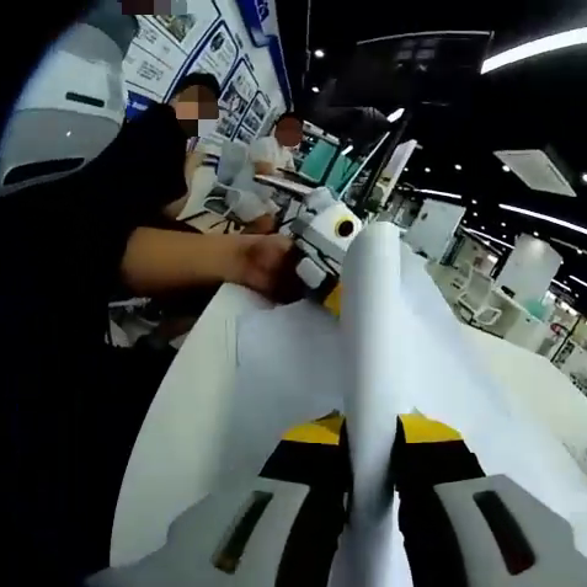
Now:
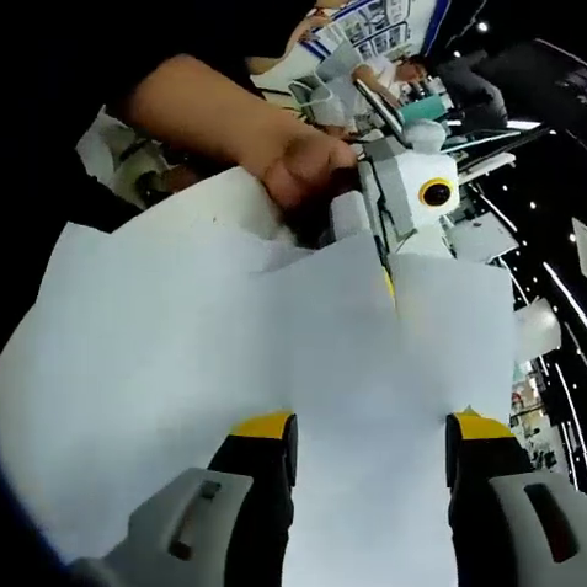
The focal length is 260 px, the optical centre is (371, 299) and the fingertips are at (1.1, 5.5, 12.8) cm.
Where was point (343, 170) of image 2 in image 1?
[290, 251]
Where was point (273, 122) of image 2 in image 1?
[231, 244]
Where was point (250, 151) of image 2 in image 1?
[224, 272]
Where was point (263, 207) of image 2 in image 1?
[258, 296]
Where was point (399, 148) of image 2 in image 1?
[308, 217]
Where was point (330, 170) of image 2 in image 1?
[282, 256]
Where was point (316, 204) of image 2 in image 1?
[288, 278]
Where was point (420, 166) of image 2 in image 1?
[326, 220]
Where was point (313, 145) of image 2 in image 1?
[263, 248]
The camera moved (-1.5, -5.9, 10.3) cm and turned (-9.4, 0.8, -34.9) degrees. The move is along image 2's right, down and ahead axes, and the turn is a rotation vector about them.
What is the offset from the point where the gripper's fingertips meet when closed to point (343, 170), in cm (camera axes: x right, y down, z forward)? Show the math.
Same point in image 1: (290, 251)
Lens distortion: too large to triangulate
Depth by eye ≈ 19.8 cm
Right of the camera ≈ -2.3 cm
Down from the camera ≈ -10.8 cm
From the fingertips = (right, down, depth) - fingertips = (-2.3, -10.8, 19.8) - (1.1, 5.5, 12.8) = (-3.4, -16.3, 7.0) cm
Between the fingers? no
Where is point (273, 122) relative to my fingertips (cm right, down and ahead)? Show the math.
Same point in image 1: (231, 244)
Lens distortion: too large to triangulate
Depth by eye ≈ 18.5 cm
Right of the camera ≈ -9.0 cm
Down from the camera ≈ -16.2 cm
From the fingertips = (right, down, depth) - fingertips = (-9.0, -16.2, 18.5) - (1.1, 5.5, 12.8) = (-10.1, -21.7, 5.7) cm
Between the fingers? no
